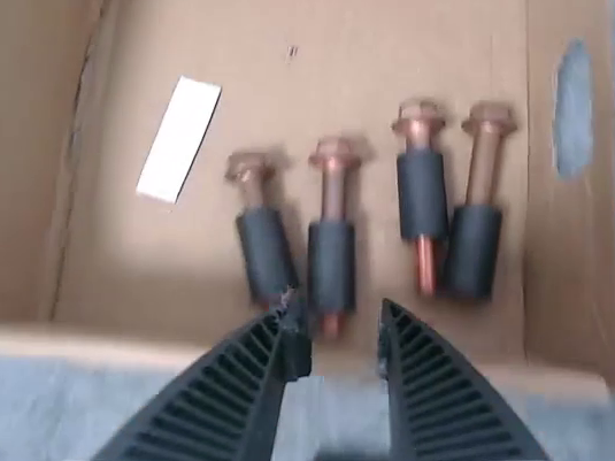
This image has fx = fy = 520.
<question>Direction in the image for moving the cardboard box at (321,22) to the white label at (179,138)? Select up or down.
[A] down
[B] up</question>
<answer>[A]</answer>
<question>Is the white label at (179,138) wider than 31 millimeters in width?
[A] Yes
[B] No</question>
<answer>[B]</answer>
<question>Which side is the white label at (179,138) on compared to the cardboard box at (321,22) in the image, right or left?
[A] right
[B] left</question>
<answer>[B]</answer>
